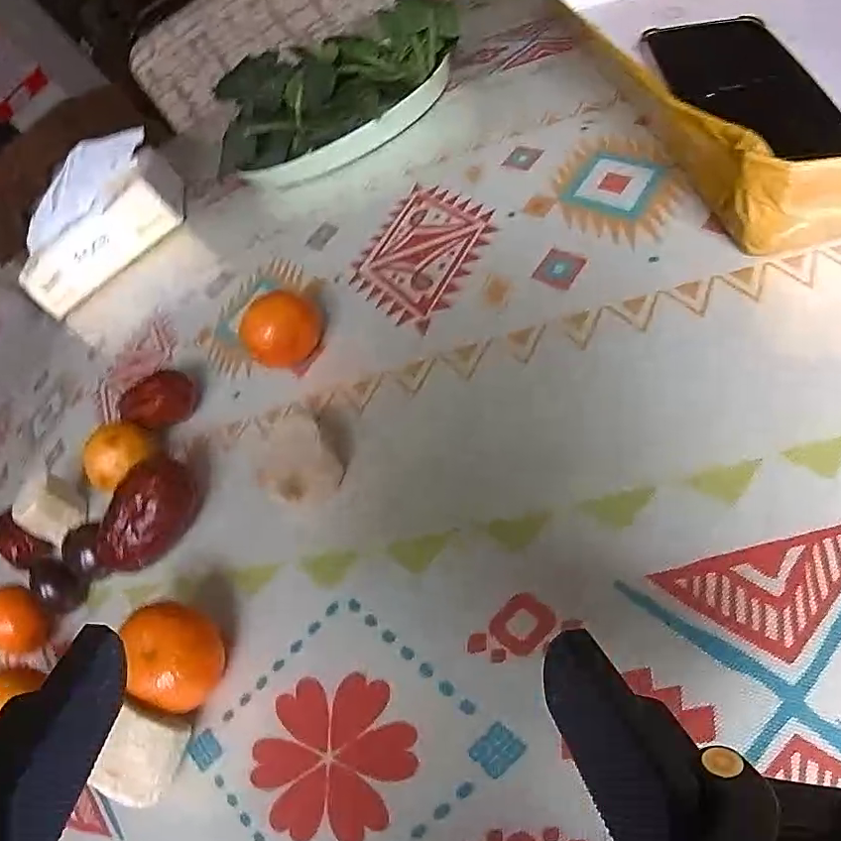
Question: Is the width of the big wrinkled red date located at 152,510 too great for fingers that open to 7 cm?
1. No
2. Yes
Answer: 1

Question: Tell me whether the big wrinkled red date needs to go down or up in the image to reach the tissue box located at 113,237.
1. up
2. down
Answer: 1

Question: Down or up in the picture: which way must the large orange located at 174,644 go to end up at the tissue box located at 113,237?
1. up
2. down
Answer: 1

